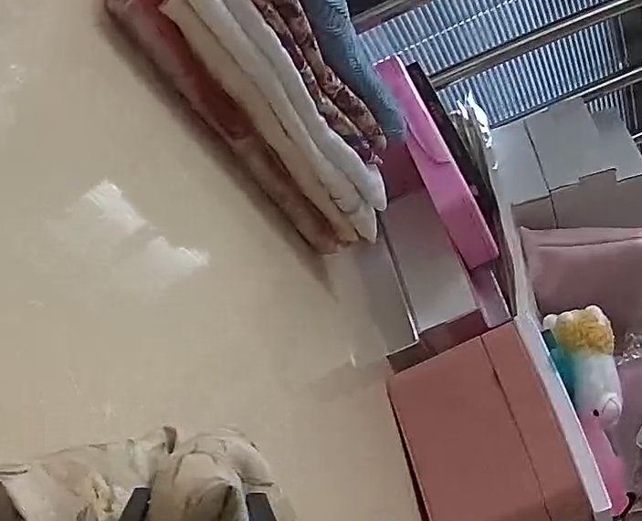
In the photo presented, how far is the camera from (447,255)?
0.71 metres

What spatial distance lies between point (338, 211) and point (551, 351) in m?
0.24

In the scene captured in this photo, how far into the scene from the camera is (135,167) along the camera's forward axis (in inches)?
12.16

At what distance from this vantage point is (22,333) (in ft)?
0.59

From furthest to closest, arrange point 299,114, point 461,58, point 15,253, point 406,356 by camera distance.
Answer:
point 461,58 > point 406,356 > point 299,114 > point 15,253

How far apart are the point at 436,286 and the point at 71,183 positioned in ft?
1.67

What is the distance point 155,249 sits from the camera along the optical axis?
0.946 ft

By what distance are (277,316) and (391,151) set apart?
37.5 cm

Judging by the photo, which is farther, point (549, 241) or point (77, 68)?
point (549, 241)

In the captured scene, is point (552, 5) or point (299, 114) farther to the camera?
point (552, 5)

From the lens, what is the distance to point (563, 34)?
2.672 feet

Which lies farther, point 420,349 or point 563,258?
point 563,258

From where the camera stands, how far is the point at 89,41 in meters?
0.32

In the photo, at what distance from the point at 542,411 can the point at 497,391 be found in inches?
1.76

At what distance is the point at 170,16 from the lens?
36.9 centimetres

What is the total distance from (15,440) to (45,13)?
0.22 metres

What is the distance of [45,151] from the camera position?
0.24 meters

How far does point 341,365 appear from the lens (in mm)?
490

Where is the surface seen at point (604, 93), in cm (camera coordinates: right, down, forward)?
(41.4, -24.6, 90.6)

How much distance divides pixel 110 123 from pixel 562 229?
0.61 meters

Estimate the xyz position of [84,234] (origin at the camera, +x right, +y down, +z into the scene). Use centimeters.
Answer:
(-8.6, -1.0, 23.9)

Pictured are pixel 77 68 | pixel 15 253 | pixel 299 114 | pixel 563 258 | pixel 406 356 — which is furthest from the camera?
pixel 563 258

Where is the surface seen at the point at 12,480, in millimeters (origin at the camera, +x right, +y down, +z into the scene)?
(-67, 48, 133)
